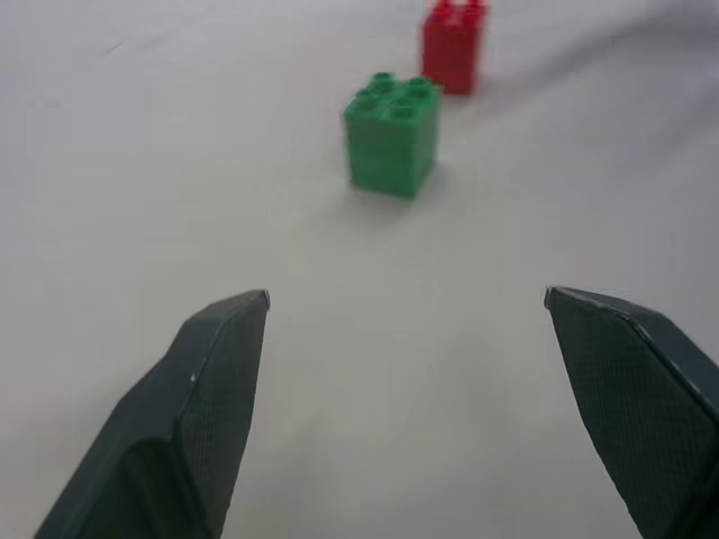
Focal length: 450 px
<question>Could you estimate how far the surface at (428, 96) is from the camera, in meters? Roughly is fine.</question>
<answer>about 0.18 m</answer>
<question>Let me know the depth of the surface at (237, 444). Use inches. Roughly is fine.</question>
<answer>about 3 in</answer>
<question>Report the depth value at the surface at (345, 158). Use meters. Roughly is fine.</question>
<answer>about 0.22 m</answer>
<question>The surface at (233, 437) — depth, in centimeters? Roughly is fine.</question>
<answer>about 8 cm</answer>
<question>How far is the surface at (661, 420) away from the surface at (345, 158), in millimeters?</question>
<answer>about 182 mm</answer>
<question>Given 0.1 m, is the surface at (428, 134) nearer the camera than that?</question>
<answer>no</answer>
